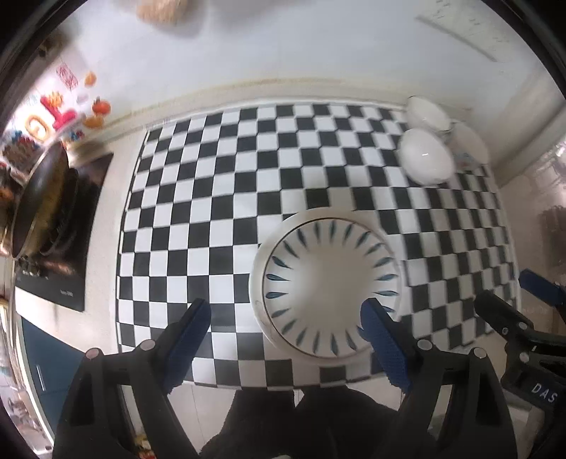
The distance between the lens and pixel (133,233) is 0.381 meters.
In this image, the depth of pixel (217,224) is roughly 0.382 meters.
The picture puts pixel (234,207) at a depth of 0.390 meters.
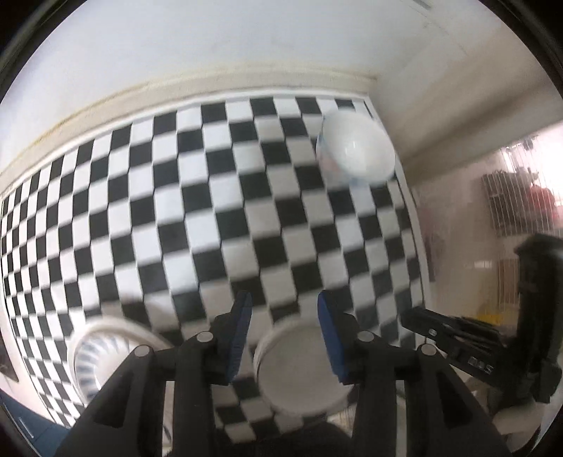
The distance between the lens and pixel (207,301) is 0.267 meters.
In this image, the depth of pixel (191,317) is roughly 0.259 meters.
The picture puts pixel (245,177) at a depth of 0.297 meters.
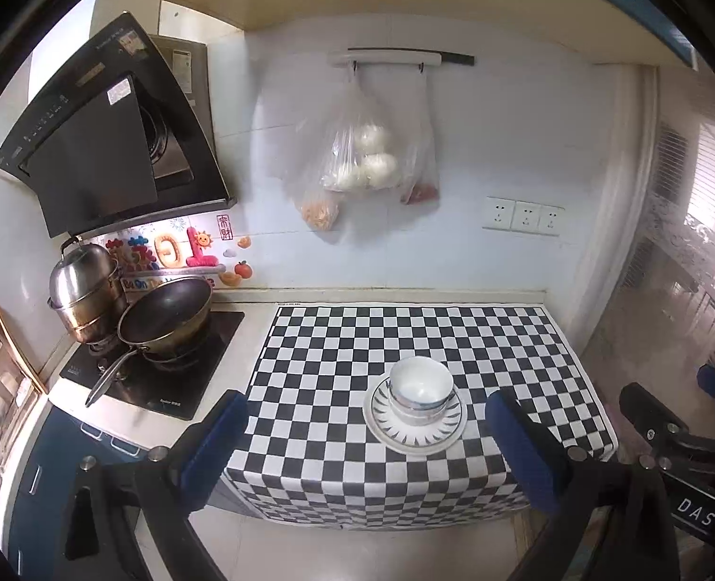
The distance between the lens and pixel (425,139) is 0.632 meters.
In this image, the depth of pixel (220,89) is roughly 0.611 meters.
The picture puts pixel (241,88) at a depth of 0.612 meters.
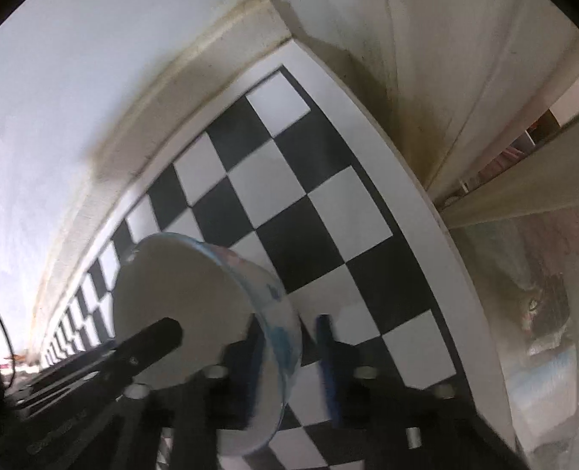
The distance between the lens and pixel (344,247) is 0.155 meters.
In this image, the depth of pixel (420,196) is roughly 0.139 meters.
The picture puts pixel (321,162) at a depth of 0.160 meters.
